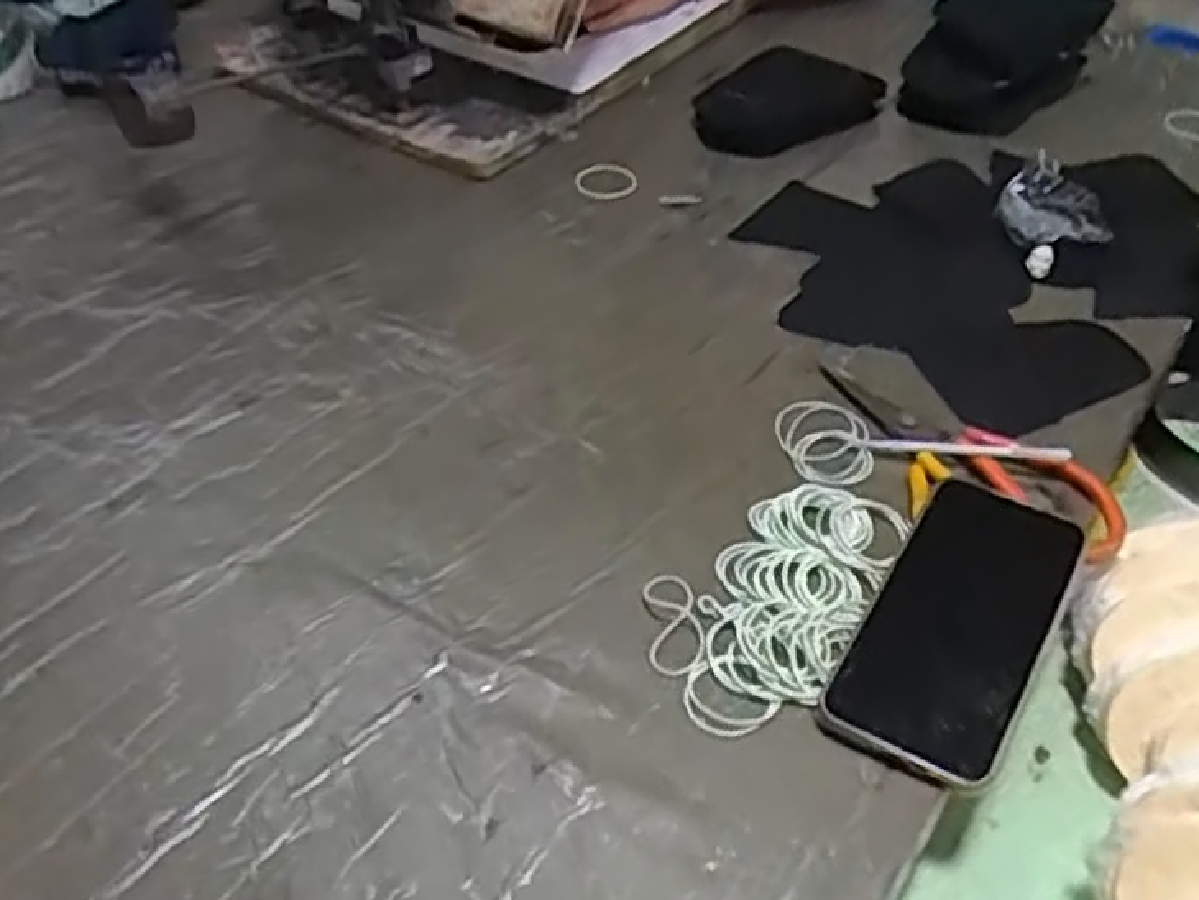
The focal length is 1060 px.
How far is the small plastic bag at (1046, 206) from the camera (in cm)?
74.6
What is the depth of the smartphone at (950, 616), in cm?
48.2
